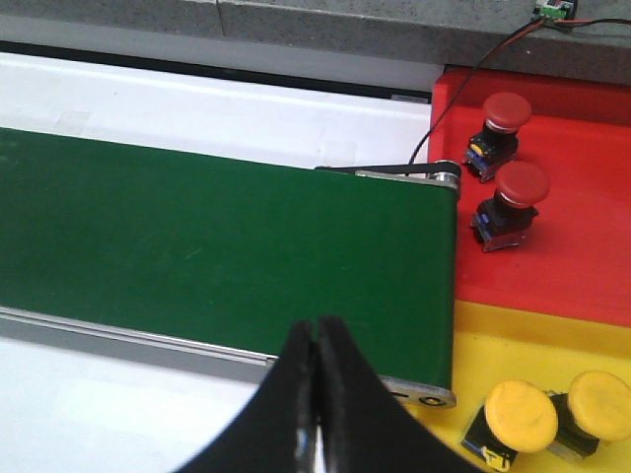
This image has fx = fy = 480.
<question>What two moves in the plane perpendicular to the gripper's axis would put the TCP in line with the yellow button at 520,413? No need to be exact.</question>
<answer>Right 11 centimetres, then down 12 centimetres</answer>
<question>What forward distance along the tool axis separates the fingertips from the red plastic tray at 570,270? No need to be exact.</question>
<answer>26 centimetres</answer>
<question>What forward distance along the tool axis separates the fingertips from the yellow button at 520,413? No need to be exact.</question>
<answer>12 centimetres</answer>
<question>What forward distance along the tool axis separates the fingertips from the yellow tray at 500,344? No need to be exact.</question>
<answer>21 centimetres</answer>
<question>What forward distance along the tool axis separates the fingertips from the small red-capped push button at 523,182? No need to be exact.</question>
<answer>25 centimetres</answer>
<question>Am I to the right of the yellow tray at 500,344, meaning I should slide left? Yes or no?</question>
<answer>No</answer>
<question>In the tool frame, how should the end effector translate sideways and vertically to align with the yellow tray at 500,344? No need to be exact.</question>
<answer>Right 14 centimetres, then down 14 centimetres</answer>
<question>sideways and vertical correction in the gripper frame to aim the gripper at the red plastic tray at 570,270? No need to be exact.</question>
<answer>Right 20 centimetres, then down 10 centimetres</answer>
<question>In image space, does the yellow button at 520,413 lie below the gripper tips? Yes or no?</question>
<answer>Yes</answer>
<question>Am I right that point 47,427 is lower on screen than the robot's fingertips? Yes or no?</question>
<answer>Yes</answer>
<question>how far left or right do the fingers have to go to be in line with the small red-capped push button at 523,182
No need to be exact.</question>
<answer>Right 15 centimetres</answer>
